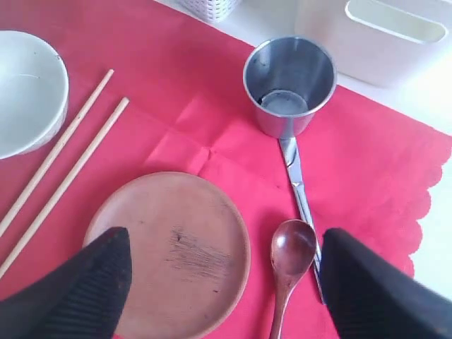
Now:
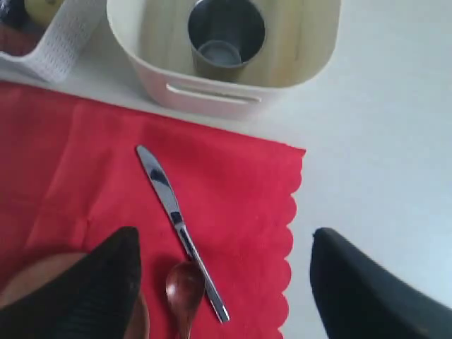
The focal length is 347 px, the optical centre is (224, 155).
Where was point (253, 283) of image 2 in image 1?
hidden
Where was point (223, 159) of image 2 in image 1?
[360, 130]
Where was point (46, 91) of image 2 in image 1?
[204, 26]
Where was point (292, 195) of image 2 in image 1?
[429, 189]
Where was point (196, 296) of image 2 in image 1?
[303, 261]
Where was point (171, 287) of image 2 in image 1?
[278, 242]
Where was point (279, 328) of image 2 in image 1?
hidden
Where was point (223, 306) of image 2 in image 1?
hidden
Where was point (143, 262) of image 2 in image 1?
[253, 209]
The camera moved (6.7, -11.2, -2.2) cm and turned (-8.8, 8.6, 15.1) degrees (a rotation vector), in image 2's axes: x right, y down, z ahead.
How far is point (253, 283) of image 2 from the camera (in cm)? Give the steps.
Same point in image 1: hidden, so can't triangulate
Depth by eye ~ 37.2 cm
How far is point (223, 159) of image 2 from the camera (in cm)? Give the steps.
Same point in image 1: (360, 130)
Lens distortion: small
Corrected for the turn = (360, 130) rotated by (8.8, -8.6, -15.1) degrees = (289, 51)
Shift in y = 51 - 159 = -108 px
Pixels from centre = 51 - 155 = -104 px
Depth = (focal length * move down - pixels from centre * move ahead) / shift = (347 * (-11.2) - (-104) * (-2.2)) / (-108) = (-3886.4 - 228.8) / (-108) = -4115.2 / (-108) = 38.1 cm
